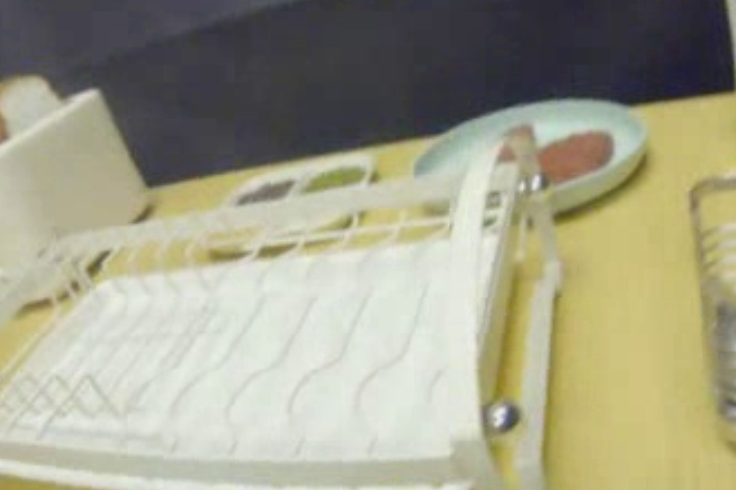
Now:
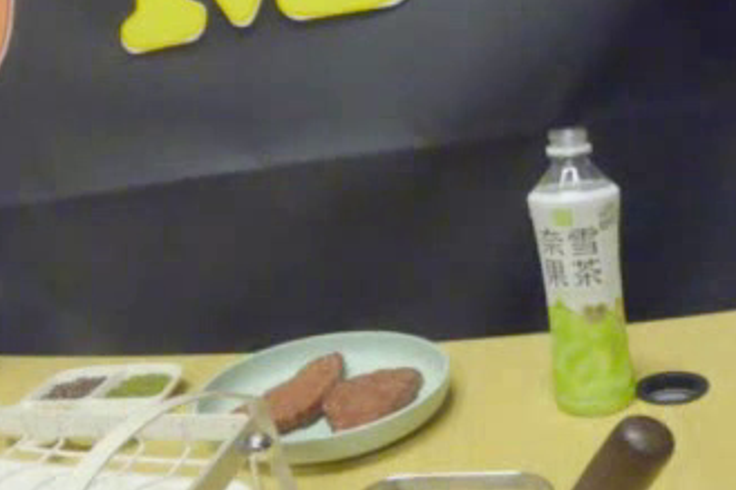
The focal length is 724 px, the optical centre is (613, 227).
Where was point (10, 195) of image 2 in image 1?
[152, 32]
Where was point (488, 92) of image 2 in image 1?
out of view
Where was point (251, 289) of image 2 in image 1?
[415, 87]
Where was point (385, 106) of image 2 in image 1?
out of view
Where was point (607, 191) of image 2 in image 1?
out of view
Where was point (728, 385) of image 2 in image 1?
out of view
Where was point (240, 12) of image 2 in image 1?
out of view
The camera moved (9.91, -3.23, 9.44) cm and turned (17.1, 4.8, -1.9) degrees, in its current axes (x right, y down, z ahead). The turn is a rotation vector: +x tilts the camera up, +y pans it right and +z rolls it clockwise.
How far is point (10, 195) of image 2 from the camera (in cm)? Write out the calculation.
Same point in image 1: (152, 32)
Lens distortion: too large to triangulate
Depth by eye ≈ 66.4 cm
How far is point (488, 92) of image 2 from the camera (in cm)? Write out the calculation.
Same point in image 1: out of view, so can't triangulate
Depth by eye ≈ 72.4 cm
